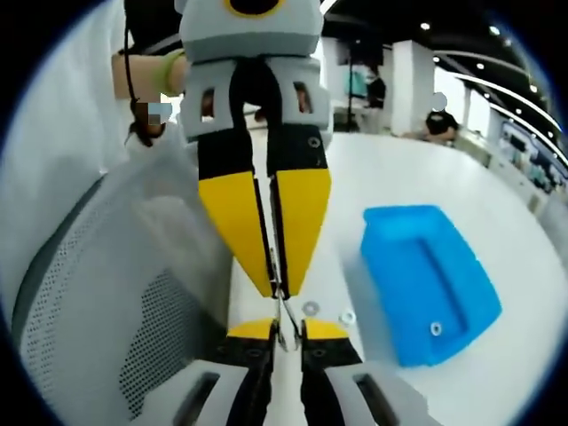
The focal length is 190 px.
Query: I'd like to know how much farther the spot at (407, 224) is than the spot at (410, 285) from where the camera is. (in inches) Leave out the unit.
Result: 1.4
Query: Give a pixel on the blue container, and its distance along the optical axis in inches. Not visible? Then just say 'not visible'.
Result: (399, 214), 7.7 inches
